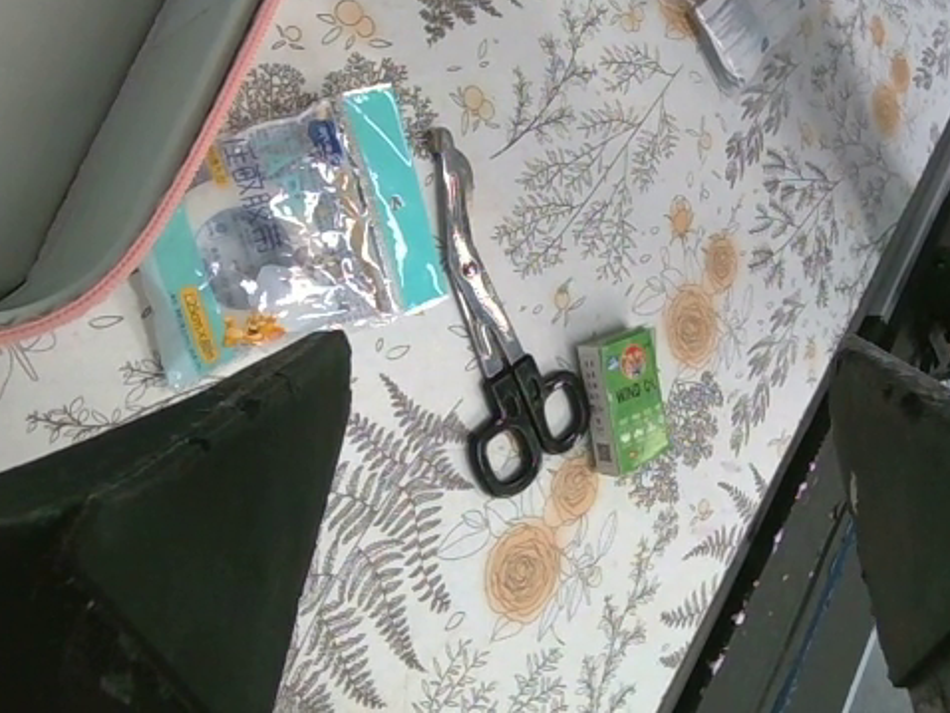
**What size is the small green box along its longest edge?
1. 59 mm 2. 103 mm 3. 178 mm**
1.

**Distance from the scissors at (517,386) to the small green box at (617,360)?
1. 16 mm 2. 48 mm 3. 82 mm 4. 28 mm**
2.

